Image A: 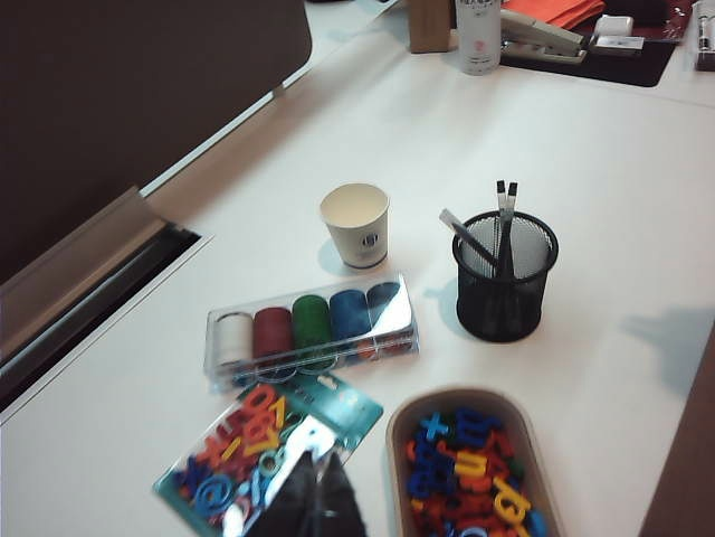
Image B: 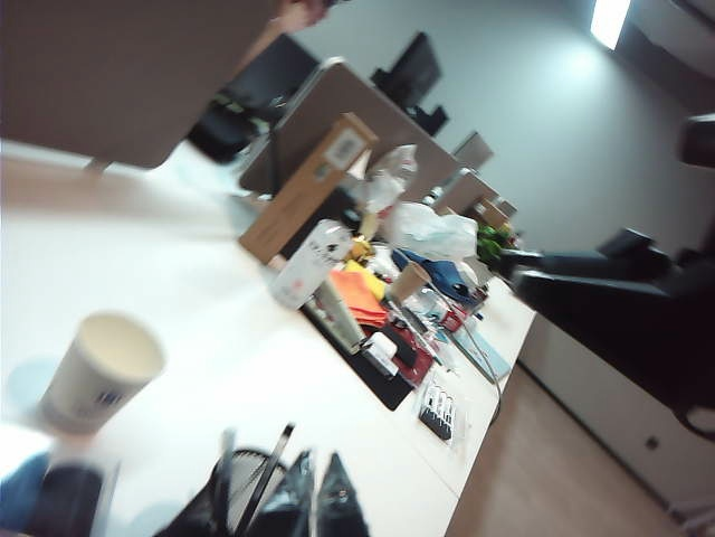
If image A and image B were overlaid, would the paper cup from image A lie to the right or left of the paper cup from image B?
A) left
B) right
B
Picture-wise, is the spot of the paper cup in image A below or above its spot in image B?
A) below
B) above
B
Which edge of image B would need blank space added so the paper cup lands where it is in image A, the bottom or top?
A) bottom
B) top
A
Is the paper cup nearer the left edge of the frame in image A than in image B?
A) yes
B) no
B
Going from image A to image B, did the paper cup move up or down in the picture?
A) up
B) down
B
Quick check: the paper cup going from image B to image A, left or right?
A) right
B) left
A
